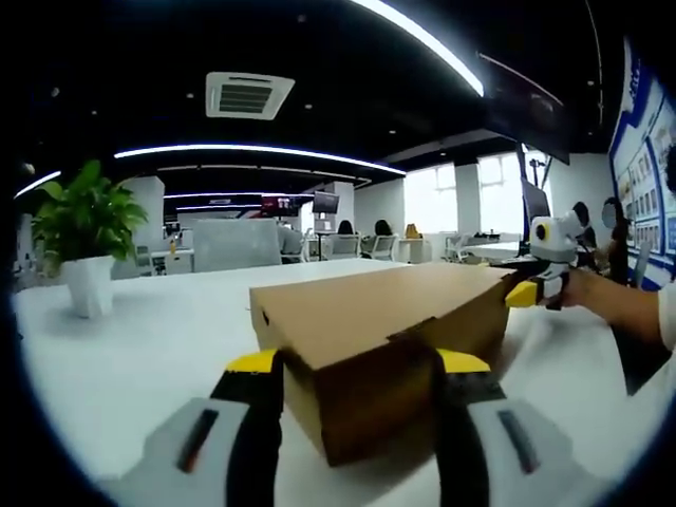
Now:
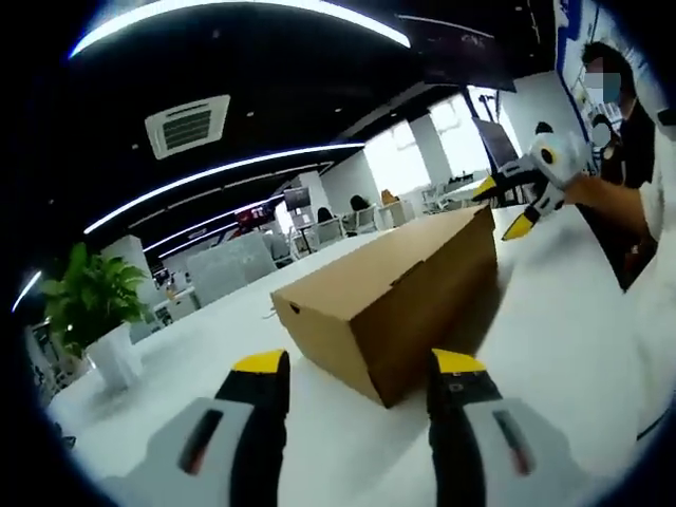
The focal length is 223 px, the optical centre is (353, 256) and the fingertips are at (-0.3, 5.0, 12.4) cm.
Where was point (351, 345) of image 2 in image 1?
[314, 394]
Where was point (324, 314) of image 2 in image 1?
[291, 345]
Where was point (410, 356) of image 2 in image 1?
[386, 424]
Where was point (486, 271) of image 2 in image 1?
[494, 338]
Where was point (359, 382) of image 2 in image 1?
[310, 427]
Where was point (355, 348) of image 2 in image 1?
[314, 400]
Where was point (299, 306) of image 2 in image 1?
[269, 318]
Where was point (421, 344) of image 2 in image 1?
[405, 414]
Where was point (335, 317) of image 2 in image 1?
[301, 358]
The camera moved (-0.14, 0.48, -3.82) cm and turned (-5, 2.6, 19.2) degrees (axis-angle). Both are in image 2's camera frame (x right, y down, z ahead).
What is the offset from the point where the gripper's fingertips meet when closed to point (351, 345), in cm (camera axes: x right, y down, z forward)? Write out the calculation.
Same point in image 1: (314, 394)
Lens distortion: too large to triangulate
Depth ≈ 13.9 cm
Right of the camera ≈ -0.2 cm
Down from the camera ≈ 5.9 cm
From the fingertips = (right, down, depth) − fingertips = (-0.2, 5.9, 13.9) − (-0.3, 5.0, 12.4) = (0.1, 0.9, 1.5) cm
Between the fingers? maybe
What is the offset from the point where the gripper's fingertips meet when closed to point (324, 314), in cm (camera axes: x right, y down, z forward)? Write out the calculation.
Same point in image 1: (291, 345)
Lens distortion: too large to triangulate
Depth ≈ 14.7 cm
Right of the camera = (x − centre x) × depth ÷ focal length = (324 − 353) × 14.7 ÷ 223 = -1.9 cm
Down from the camera = (y − centre y) × depth ÷ focal length = (314 − 256) × 14.7 ÷ 223 = 3.8 cm
From the fingertips = (right, down, depth) − fingertips = (-1.9, 3.8, 14.7) − (-0.3, 5.0, 12.4) = (-1.6, -1.2, 2.3) cm
Between the fingers? no
